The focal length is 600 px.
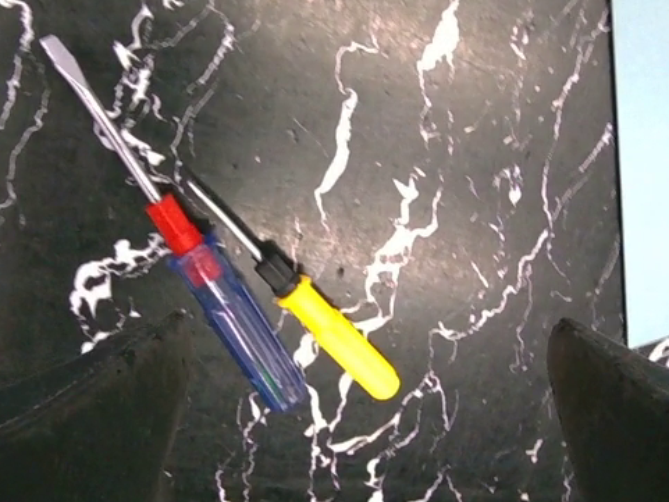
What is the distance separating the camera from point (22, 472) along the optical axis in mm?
83

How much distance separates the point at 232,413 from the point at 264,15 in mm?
194

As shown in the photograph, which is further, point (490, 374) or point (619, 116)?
point (490, 374)

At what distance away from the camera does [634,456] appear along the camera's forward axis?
0.097 meters

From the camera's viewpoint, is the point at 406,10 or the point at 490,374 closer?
the point at 406,10

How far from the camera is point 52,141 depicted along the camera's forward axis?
0.848 feet

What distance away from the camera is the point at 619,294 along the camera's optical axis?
0.330 metres

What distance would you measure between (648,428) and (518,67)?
0.222 metres

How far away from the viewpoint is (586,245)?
1.037 feet

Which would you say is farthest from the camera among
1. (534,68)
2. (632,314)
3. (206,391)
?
(632,314)

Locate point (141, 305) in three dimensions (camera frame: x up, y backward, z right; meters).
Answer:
(-0.025, -0.288, -0.090)

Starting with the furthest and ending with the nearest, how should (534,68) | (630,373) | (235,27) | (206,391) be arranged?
(206,391) → (534,68) → (235,27) → (630,373)

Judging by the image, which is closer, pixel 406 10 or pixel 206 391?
pixel 406 10

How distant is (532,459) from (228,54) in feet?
0.940

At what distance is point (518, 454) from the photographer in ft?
1.167

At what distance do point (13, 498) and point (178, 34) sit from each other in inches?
8.34

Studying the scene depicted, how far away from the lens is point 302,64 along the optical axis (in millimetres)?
264

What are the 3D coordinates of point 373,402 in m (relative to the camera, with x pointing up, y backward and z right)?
(-0.083, -0.327, 0.022)

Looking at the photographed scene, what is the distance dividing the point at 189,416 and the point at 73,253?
3.94 inches

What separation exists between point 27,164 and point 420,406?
0.745 ft

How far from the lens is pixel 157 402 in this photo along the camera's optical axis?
0.427 ft

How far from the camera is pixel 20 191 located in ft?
0.862

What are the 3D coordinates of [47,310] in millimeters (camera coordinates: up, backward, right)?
(-27, -282, -130)
